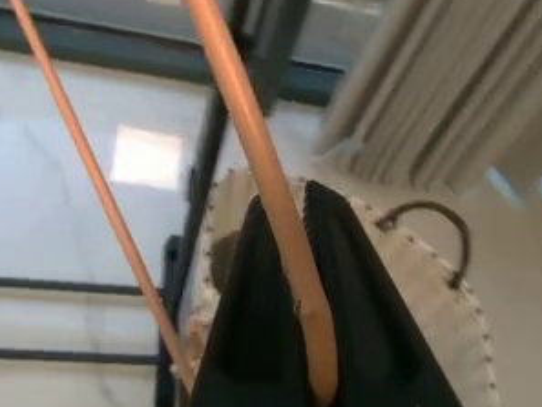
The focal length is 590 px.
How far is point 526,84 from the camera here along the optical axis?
1.400 metres

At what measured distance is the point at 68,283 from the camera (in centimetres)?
119.6

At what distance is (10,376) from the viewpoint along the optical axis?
1092 millimetres

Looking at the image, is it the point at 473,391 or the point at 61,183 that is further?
the point at 61,183

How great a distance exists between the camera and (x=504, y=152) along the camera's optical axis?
1.658 m

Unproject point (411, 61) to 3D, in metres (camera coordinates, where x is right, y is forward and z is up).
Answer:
(0.315, 1.339, 0.319)

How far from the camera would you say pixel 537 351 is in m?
1.529

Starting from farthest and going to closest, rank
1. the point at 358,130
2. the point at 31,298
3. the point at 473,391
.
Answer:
the point at 358,130 → the point at 31,298 → the point at 473,391

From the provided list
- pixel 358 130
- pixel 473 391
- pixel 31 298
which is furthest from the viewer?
pixel 358 130

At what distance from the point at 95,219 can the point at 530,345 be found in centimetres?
113.2

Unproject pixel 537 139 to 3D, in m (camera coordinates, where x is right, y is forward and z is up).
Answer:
(0.714, 1.604, 0.170)

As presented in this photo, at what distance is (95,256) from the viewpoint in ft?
4.183

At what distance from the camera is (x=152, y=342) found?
3.943 feet

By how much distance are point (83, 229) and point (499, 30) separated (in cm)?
99.5

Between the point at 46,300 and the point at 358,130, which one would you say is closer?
the point at 46,300

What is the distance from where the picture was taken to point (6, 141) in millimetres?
1360

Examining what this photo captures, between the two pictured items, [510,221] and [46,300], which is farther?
[510,221]

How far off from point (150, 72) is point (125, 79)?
0.072 m

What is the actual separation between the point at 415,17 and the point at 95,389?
3.296ft

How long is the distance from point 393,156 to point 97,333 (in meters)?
0.867

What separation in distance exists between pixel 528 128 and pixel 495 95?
9.53 inches

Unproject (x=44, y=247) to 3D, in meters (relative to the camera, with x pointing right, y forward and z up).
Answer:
(-0.487, 1.247, -0.095)

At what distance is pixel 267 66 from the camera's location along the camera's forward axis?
1.506m
